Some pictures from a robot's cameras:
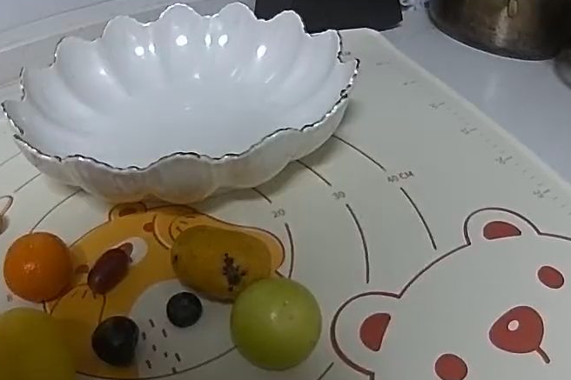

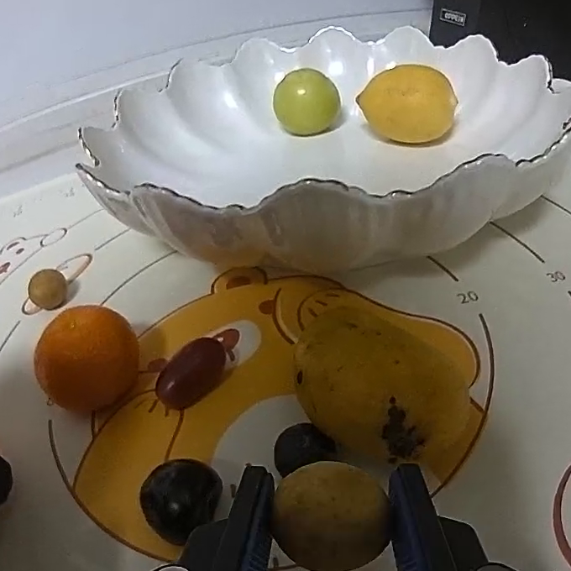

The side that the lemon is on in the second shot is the right.
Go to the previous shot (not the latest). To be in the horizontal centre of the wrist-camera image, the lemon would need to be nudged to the right.
